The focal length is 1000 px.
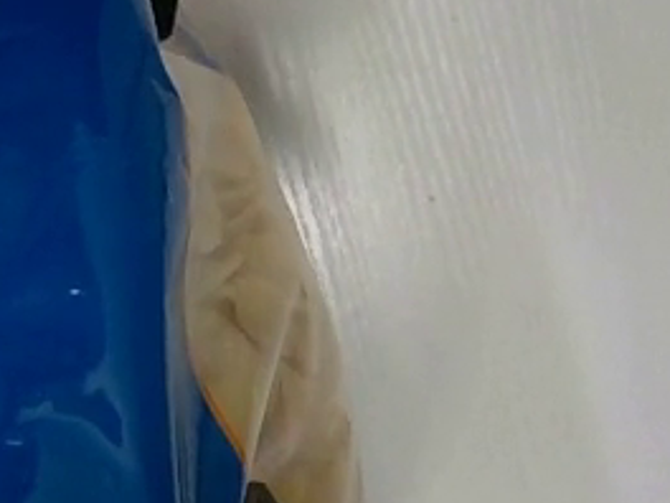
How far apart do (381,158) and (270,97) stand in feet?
0.13

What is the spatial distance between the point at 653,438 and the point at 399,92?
132mm

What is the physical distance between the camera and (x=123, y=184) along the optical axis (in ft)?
0.38

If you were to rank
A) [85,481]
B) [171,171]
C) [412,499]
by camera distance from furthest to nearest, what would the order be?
1. [412,499]
2. [171,171]
3. [85,481]

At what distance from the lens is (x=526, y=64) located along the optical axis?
1.067 feet

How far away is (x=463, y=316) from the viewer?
316mm

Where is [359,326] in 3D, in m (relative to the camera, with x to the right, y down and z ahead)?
(0.007, 0.024, 0.314)

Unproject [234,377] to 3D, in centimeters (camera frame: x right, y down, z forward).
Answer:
(-1.4, 1.7, 13.4)

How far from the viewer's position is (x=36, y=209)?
11.2 cm

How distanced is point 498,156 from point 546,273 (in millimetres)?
39

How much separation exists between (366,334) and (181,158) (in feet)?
0.62

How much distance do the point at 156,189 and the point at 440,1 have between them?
22.4cm

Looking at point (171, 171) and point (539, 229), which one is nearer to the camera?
point (171, 171)

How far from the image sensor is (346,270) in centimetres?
31.5

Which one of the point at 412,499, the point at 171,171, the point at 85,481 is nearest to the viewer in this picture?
the point at 85,481

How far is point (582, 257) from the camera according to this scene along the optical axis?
0.32m

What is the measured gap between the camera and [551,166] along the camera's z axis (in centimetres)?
32.3

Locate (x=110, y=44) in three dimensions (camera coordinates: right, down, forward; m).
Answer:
(-0.027, -0.025, 0.122)

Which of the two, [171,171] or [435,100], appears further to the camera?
[435,100]

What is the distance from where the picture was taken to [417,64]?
1.060 ft

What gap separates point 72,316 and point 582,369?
236 mm

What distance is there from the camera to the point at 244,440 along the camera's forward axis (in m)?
0.13

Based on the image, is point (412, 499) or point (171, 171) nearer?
point (171, 171)
